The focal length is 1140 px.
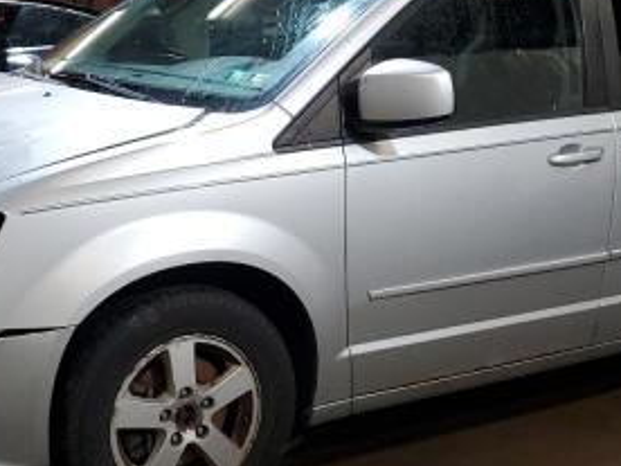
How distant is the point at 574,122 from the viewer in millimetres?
3702

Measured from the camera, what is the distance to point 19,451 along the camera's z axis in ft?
9.33

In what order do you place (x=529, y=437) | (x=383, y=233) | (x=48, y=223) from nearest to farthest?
1. (x=48, y=223)
2. (x=383, y=233)
3. (x=529, y=437)

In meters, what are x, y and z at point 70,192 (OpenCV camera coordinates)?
(-0.59, -0.10, 2.83)

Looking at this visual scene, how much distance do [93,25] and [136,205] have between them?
1.61 m

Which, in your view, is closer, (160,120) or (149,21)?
(160,120)

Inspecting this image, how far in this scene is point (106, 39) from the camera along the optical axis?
409cm

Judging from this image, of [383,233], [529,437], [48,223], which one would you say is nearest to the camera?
[48,223]

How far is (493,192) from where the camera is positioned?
3509mm

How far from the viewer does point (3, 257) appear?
275 centimetres

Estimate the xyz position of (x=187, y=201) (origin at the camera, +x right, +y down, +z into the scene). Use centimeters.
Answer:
(-32, -8, 297)

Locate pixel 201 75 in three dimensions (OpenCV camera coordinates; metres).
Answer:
(-0.33, -0.48, 3.48)

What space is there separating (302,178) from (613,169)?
1220mm

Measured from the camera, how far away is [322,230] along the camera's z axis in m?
3.19

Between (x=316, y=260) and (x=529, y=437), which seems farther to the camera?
(x=529, y=437)

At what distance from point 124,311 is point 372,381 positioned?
0.85m

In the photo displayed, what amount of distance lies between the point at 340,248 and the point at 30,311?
905mm

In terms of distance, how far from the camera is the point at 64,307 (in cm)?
281

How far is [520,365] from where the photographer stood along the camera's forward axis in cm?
377

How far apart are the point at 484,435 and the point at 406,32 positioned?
4.80ft

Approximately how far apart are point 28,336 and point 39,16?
710 cm

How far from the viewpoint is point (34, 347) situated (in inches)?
110

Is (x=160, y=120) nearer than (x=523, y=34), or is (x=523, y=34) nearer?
(x=160, y=120)
